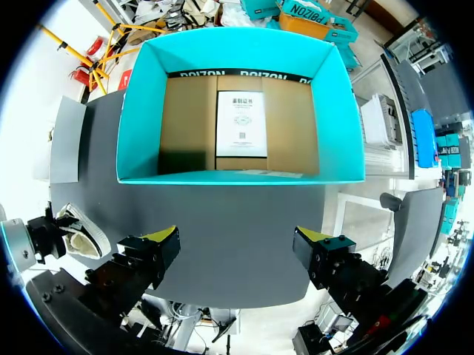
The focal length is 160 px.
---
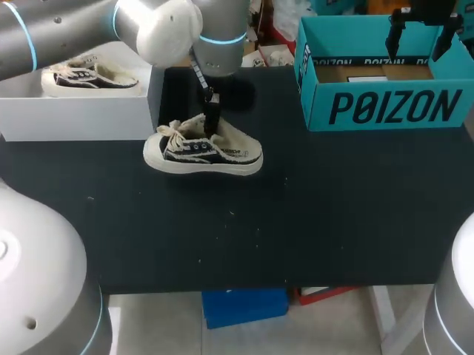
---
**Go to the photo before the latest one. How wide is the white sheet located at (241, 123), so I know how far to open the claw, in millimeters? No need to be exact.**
113

